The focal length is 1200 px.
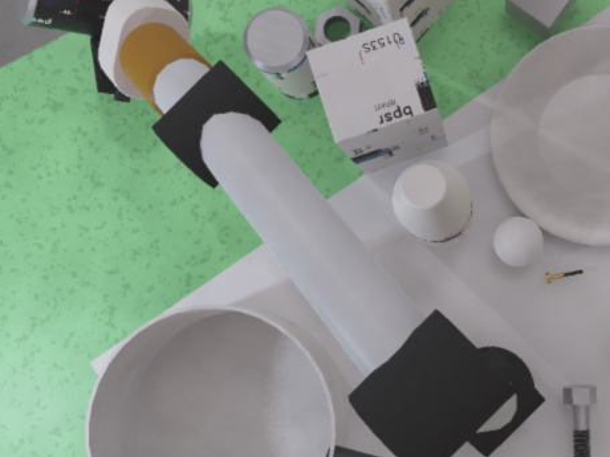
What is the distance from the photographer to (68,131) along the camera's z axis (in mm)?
1117

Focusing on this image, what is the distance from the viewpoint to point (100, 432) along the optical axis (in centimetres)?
99.9

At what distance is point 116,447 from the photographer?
1030 millimetres

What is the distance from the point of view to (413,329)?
0.597 meters

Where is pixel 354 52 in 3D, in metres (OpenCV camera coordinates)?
(0.036, -0.129, 0.877)

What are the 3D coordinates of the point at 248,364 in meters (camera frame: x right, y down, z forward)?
(-0.049, 0.120, 1.071)

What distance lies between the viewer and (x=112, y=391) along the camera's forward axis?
101.5 centimetres

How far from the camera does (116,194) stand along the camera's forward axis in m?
1.106

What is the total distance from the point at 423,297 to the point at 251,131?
0.366m

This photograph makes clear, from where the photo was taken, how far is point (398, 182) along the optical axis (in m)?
0.920

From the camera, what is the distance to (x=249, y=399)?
1.069 m

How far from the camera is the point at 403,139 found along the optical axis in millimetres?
952

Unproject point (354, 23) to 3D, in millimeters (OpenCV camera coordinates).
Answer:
(44, -182, 1062)
